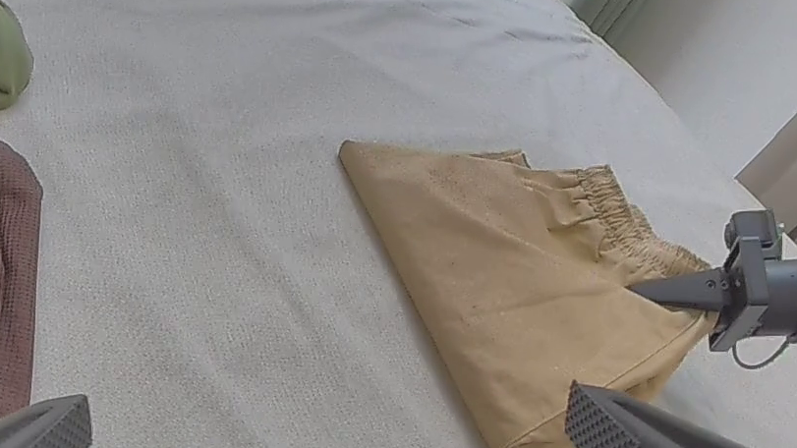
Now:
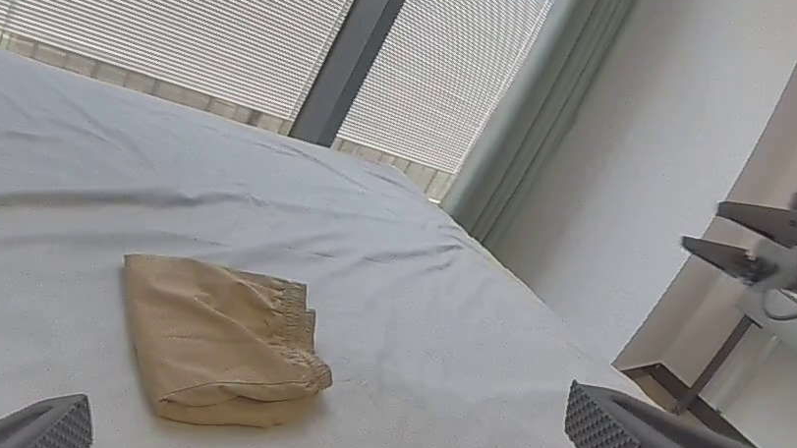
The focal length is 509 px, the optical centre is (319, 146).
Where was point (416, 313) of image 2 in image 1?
[569, 97]
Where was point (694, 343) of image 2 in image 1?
[793, 189]
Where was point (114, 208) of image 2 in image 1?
out of view
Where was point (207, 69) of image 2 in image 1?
out of view
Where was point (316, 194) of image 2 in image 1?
out of view
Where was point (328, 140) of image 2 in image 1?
out of view
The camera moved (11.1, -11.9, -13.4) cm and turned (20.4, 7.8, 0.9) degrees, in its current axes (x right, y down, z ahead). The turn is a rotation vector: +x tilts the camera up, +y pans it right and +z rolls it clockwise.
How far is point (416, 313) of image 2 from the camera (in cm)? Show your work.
In image 1: (569, 97)
Lens distortion: too large to triangulate
Estimated depth ≈ 92.3 cm
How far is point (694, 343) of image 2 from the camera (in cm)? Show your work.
In image 1: (793, 189)
Lens distortion: too large to triangulate
Estimated depth ≈ 202.6 cm
